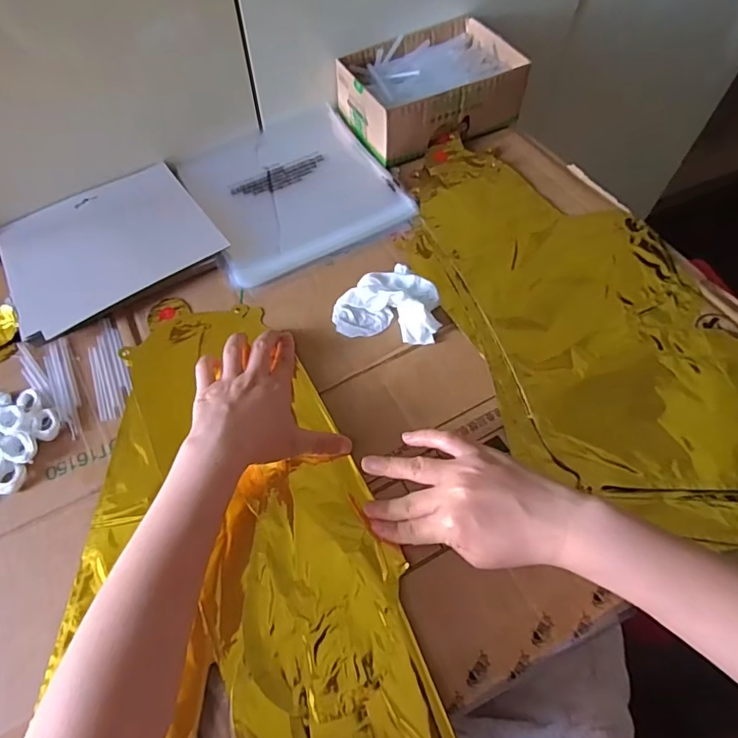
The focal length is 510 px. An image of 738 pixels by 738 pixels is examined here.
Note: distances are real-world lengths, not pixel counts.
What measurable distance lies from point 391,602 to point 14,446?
0.33 metres

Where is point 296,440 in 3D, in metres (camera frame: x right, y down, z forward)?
(-0.060, 0.056, 0.403)

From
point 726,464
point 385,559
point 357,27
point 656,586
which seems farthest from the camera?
point 357,27

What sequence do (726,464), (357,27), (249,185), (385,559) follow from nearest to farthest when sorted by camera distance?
(385,559) → (726,464) → (249,185) → (357,27)

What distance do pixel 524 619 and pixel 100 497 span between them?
1.083 feet

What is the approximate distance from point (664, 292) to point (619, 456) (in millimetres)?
181

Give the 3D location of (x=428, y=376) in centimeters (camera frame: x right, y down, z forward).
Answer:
(4.9, 0.6, 45.8)

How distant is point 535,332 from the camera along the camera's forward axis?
47.4 centimetres

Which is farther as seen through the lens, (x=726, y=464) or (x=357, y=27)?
(x=357, y=27)

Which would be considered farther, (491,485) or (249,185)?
(249,185)

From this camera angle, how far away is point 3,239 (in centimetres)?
50.6

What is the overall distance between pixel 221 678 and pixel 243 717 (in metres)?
0.03

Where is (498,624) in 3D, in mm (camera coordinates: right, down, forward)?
(87, 176, 367)

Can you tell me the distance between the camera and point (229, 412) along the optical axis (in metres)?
0.37

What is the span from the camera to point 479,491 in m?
0.35

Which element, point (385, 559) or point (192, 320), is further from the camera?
point (192, 320)

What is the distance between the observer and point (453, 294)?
19.68 inches

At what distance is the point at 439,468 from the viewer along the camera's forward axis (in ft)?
1.22

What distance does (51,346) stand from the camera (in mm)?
464

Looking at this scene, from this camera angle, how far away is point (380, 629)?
35.8 cm

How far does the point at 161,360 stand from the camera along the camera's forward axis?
455 mm

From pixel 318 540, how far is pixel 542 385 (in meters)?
0.23

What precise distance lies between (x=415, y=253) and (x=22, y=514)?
421 mm
